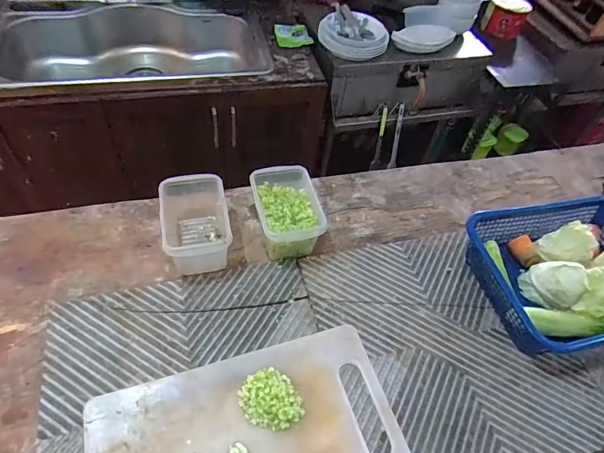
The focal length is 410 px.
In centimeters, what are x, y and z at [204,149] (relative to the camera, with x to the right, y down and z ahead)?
(-31.0, -24.7, 131.6)

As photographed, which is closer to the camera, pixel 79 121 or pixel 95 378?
pixel 95 378

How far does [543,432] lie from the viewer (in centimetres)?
59.4

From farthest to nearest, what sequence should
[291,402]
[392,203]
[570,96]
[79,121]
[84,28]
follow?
1. [570,96]
2. [84,28]
3. [79,121]
4. [392,203]
5. [291,402]

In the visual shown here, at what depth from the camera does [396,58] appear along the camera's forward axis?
4.341 ft

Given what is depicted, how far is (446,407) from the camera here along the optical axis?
600 mm

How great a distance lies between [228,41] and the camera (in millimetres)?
1513

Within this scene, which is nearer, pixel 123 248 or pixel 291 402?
pixel 291 402

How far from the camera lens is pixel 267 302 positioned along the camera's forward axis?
2.221 feet

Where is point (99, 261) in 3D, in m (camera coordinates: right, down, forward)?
(-0.345, 0.060, 0.702)

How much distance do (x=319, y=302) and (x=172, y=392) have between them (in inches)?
10.18

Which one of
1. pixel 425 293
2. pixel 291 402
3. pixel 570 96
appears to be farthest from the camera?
pixel 570 96

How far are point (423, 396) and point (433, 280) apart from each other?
205mm

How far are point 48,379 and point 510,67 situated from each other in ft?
5.166

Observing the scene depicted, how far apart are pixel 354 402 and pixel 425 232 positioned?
0.353 m

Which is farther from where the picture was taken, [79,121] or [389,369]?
[79,121]

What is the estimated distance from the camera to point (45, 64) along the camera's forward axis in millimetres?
1406

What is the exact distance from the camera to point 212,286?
0.682m

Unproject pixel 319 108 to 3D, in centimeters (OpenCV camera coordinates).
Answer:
(5.4, -37.4, 130.3)

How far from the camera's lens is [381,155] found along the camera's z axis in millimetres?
1469

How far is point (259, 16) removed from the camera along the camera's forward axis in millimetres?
1441

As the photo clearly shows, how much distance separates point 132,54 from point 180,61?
17.2cm

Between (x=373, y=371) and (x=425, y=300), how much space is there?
161 millimetres
